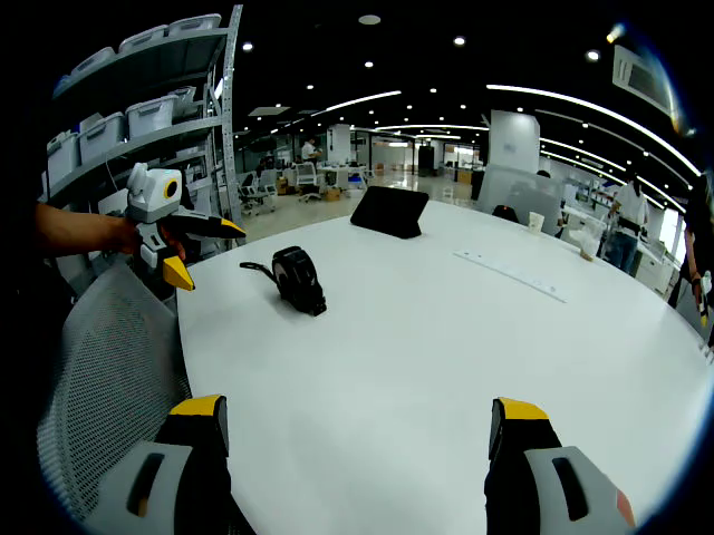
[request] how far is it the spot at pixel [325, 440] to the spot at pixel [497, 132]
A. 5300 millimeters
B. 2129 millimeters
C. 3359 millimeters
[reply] A
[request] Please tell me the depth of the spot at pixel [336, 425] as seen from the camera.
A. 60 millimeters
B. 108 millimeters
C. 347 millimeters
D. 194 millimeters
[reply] D
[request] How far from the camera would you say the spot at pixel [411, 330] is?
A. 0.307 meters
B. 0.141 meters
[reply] A
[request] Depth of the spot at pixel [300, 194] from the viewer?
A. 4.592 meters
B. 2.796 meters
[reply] A
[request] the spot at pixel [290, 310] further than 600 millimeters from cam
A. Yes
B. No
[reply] B
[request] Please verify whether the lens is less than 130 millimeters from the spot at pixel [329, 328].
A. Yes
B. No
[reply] B
